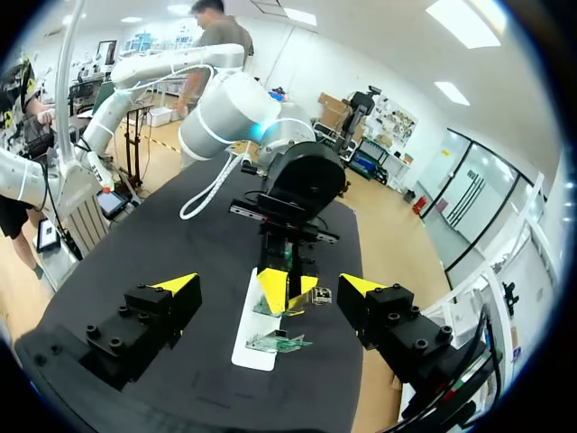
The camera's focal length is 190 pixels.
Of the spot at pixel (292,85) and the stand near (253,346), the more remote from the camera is the spot at pixel (292,85).
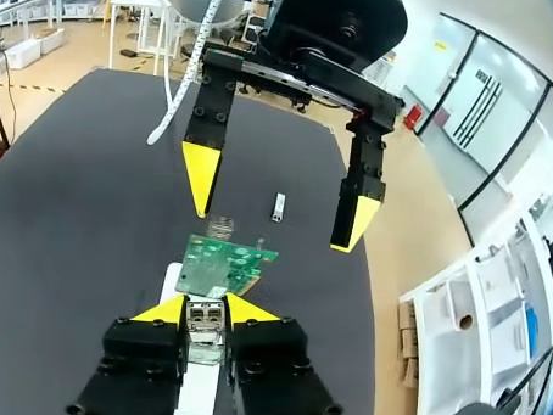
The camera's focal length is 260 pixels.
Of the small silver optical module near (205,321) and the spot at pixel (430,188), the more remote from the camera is the spot at pixel (430,188).
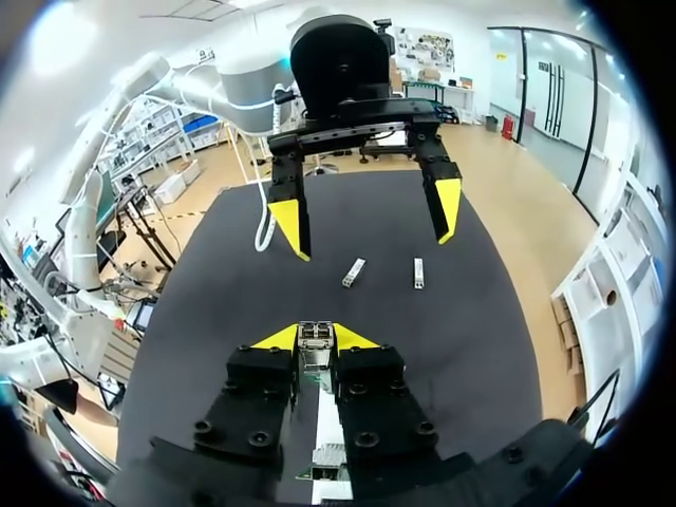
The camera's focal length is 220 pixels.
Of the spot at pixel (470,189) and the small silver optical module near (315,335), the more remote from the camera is the spot at pixel (470,189).
